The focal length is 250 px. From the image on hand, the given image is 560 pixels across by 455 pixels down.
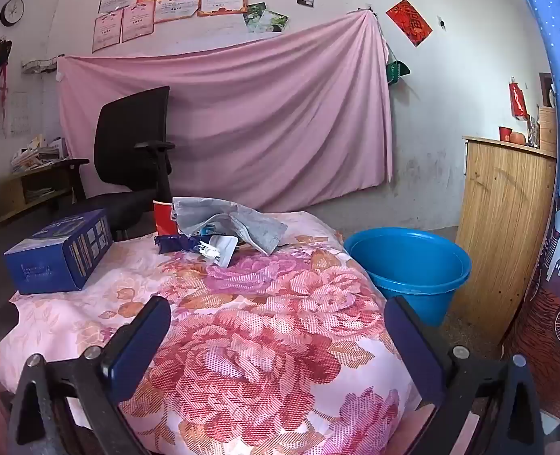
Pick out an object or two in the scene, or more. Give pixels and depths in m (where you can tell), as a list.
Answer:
- pink floral cloth [261,335]: 0.184 m
- blue carton [58,252]
- dark blue wrapper [175,242]: 0.356 m
- red paper cup [164,217]: 0.385 m
- blue plastic bucket [411,271]: 0.535 m
- white packet [221,252]: 0.307 m

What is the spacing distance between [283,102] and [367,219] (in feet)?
2.836

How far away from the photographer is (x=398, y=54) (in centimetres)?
117.2

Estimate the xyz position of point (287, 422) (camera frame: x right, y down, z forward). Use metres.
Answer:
(0.005, 0.116, 0.113)

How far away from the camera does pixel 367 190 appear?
143.6 centimetres

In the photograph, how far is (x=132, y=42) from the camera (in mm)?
889

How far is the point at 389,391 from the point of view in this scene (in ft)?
0.413

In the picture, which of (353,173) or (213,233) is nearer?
(213,233)

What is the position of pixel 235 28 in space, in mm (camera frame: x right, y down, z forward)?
(-231, -1073, 991)

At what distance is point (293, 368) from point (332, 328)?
2.06 inches

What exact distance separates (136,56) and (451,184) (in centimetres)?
223.9

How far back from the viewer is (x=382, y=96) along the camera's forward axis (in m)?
1.183

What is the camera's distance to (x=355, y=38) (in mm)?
1073

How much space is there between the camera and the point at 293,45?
3.430ft

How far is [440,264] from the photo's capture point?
1.507 ft

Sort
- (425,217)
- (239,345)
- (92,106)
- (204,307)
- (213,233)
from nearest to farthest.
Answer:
(239,345) < (204,307) < (213,233) < (92,106) < (425,217)

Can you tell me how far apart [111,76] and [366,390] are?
1.485m

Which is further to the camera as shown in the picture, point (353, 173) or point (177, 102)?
point (353, 173)
